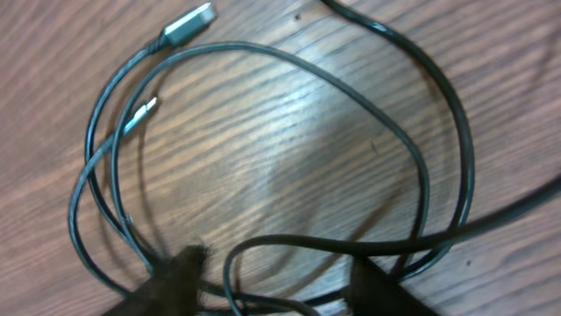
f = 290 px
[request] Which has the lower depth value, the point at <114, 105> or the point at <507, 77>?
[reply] The point at <507, 77>.
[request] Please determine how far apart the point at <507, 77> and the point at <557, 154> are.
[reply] Approx. 44mm.
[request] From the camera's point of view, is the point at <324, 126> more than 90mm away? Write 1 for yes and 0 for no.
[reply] 1
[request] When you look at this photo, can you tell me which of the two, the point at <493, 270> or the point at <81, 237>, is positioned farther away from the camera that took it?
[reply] The point at <81, 237>.
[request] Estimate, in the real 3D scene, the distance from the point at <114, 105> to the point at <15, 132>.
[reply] Approx. 83mm.
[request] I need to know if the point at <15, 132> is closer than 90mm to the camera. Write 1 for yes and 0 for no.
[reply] 0
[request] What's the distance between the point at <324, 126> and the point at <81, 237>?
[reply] Approx. 186mm.
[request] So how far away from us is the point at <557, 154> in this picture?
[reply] Approx. 136mm.
